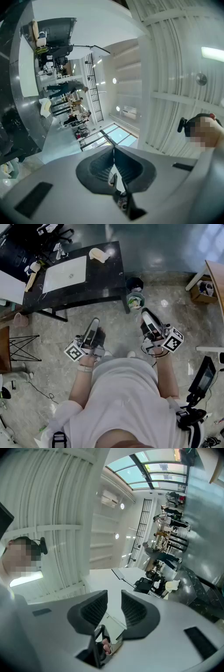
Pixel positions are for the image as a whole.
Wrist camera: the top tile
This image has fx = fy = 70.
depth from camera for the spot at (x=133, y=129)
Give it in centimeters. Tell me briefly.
In this image, the depth of the spot at (x=133, y=129) is roughly 600.9cm.

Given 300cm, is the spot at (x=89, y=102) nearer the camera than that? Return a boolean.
false

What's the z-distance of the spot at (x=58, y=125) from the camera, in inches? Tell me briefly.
The distance from the camera to the spot at (x=58, y=125) is 100.6in.

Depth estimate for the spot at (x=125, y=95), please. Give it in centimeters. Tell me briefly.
From the lens, the spot at (x=125, y=95) is about 694.9cm away.

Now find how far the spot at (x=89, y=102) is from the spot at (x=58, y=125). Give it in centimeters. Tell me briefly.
The 3D distance between the spot at (x=58, y=125) and the spot at (x=89, y=102) comes to 457.3cm.

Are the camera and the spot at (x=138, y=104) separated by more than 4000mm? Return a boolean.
true

